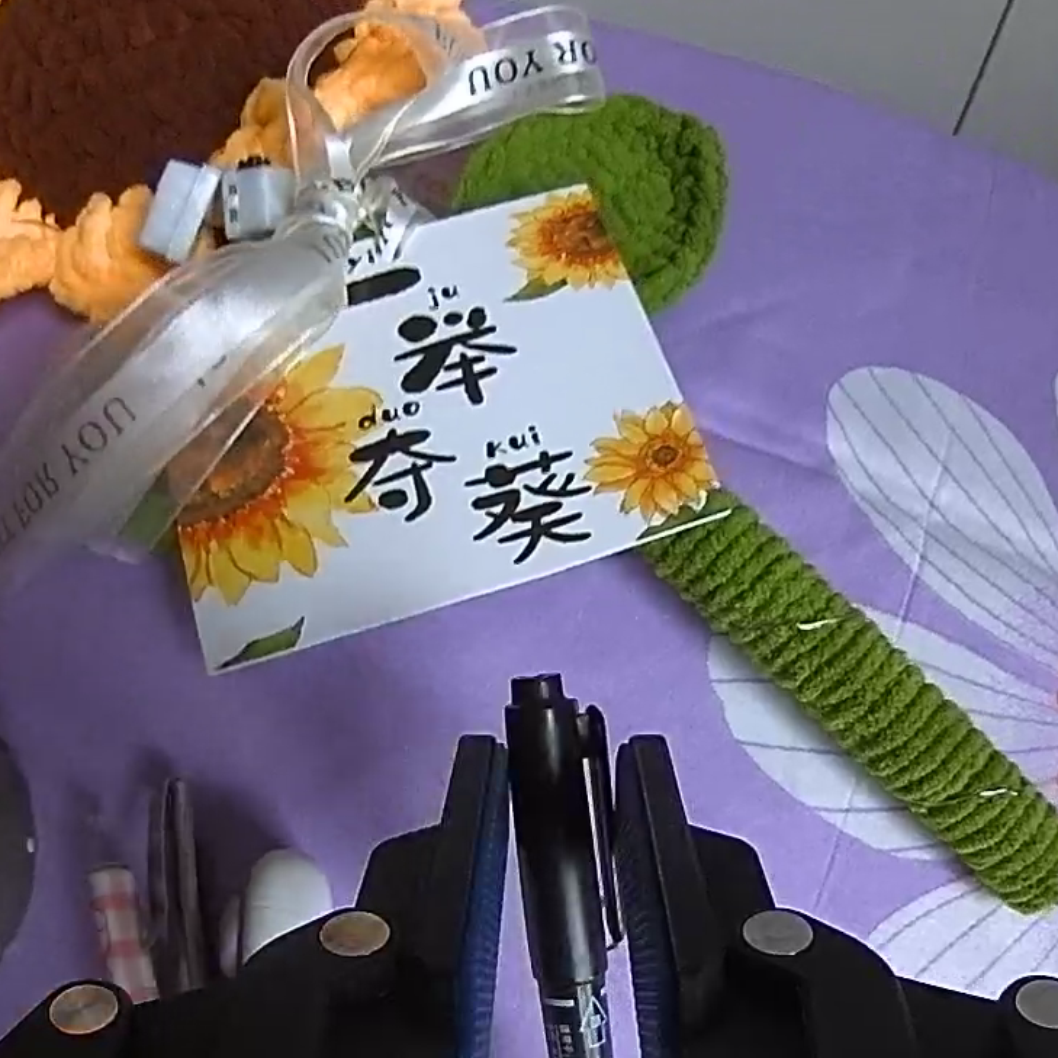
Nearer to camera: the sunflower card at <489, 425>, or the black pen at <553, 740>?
The black pen
